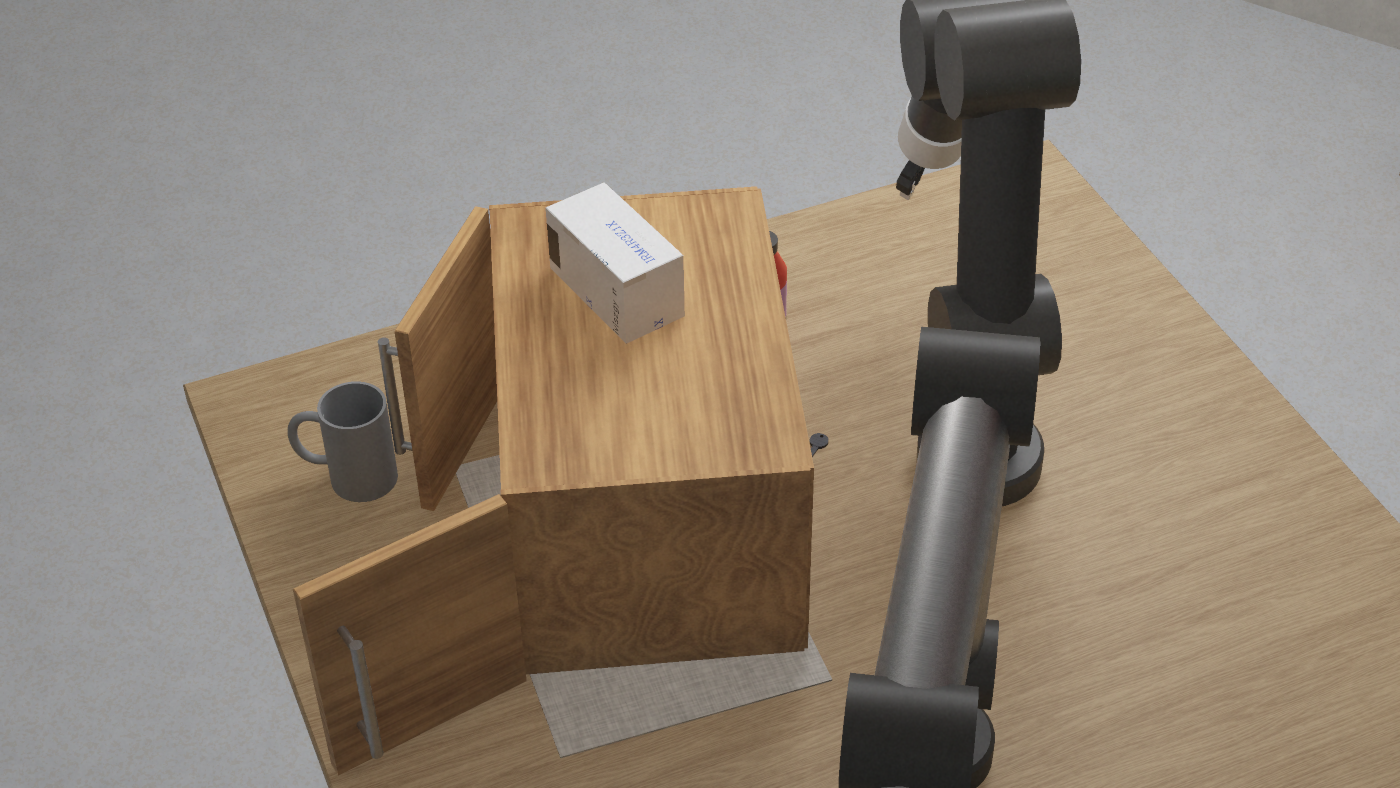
closest to cam between the point at (524, 187) and the key at pixel (818, 442)?
Answer: the key at pixel (818, 442)
i need the depth for the mug at pixel (352, 441)
Use centimetres.
Answer: around 206cm
From where this photo was taken, how far away is the box at pixel (616, 262)? Use centimetres.
Answer: around 189cm
I want to know how far the point at (1299, 472) is from the camera. Use centimetres.
Answer: around 214cm
How far into the scene is the point at (820, 440), counting from the camera? Use centimetres.
Answer: around 217cm
So which is further, the point at (769, 4) or the point at (986, 272)?
Answer: the point at (769, 4)
please estimate depth for the point at (335, 666)
Use centimetres.
Answer: around 179cm
